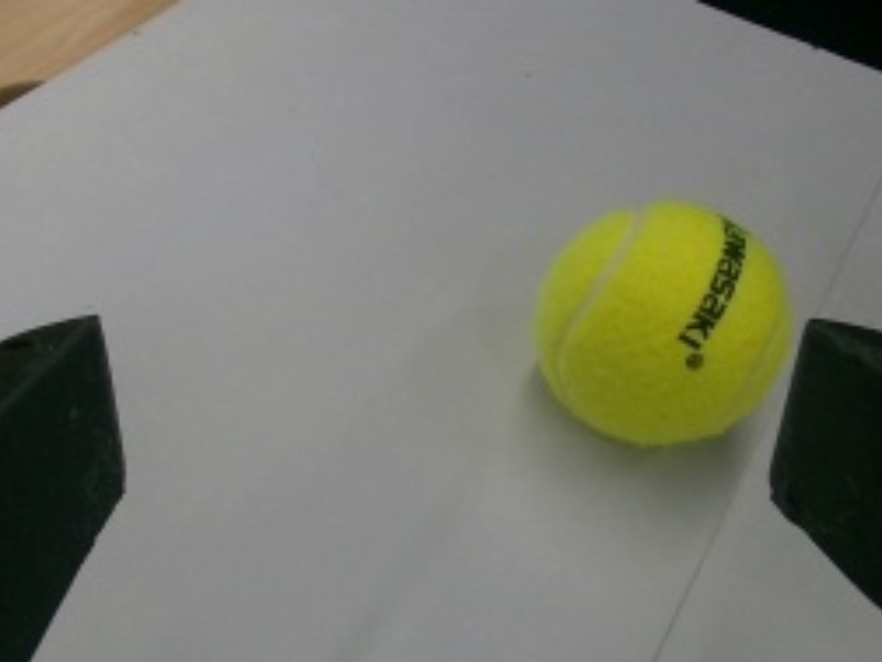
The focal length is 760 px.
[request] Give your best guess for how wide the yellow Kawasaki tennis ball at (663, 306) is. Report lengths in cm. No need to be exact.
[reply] 6 centimeters
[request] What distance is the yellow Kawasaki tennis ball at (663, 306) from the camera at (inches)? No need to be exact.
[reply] 7 inches
